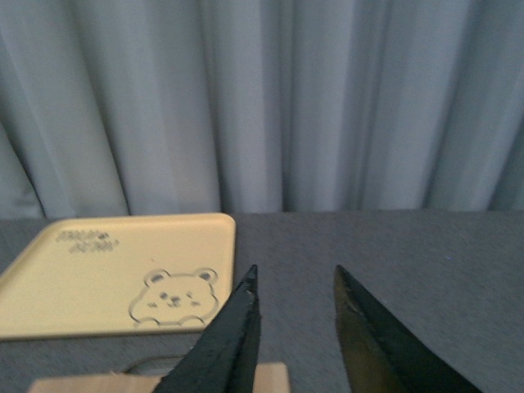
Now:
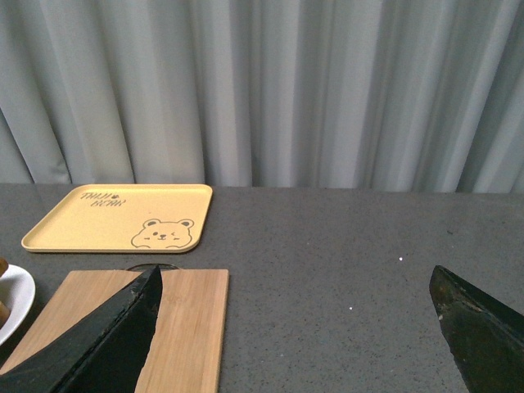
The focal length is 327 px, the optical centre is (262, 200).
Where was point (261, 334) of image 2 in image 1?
out of view
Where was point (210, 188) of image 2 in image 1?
[232, 219]
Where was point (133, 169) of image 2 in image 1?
[125, 196]
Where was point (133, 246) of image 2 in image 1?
[132, 321]
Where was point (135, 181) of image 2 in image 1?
[129, 211]
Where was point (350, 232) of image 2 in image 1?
[438, 279]
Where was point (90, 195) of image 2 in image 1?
[69, 235]
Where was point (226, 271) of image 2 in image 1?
[282, 367]
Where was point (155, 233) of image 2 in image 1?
[163, 296]
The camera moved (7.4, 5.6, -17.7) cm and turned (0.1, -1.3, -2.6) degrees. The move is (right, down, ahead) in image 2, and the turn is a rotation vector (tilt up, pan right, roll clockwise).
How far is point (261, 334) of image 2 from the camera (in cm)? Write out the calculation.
Match in image 1: out of view, so can't triangulate
Depth by eye ≈ 40.8 cm
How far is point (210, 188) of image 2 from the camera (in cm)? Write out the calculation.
Match in image 1: (232, 219)
Lens distortion: small
With the camera's turn undone = (232, 219) rotated by (-0.1, 1.3, 2.6) degrees = (239, 218)
Parallax in y = 218 − 188 = 30 px
Pixels from centre = 218 − 200 = 18 px
Depth = (focal length × move down − pixels from centre × move ahead) / parallax = (327 × 5.6 − 18 × (-17.7)) / 30 = (1831.2 − (-318.6)) / 30 = 2149.8 / 30 = 71.7 cm
